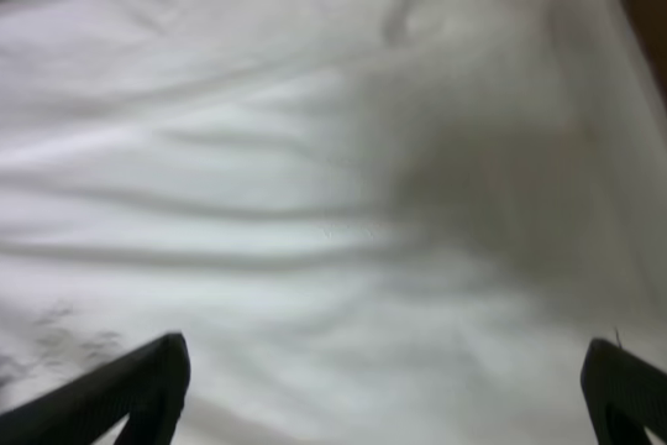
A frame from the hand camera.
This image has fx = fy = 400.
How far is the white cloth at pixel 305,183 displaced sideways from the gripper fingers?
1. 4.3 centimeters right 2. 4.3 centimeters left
2. 4.3 centimeters left
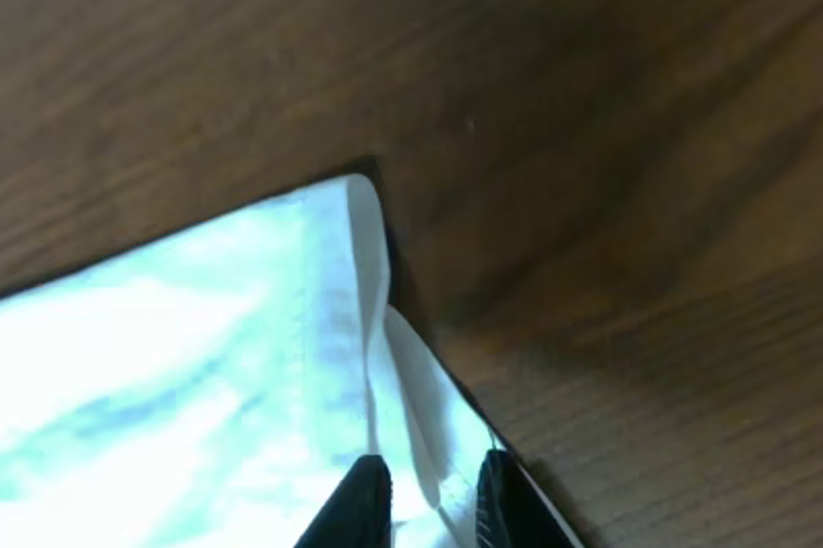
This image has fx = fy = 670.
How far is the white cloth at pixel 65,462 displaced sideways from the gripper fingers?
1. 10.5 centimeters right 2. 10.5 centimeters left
2. 10.5 centimeters left
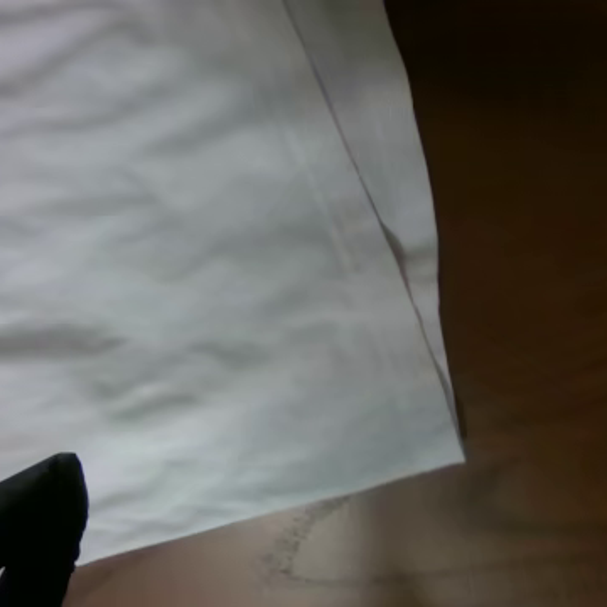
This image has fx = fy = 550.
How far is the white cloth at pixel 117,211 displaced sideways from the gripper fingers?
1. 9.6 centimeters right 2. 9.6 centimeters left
2. 9.6 centimeters left
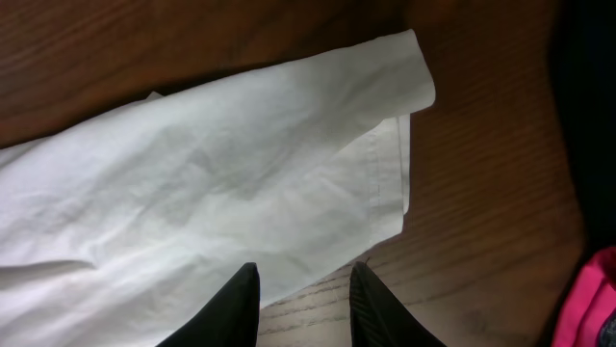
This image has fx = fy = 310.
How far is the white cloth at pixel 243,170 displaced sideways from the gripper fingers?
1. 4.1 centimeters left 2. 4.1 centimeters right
1. 4.1 centimeters left
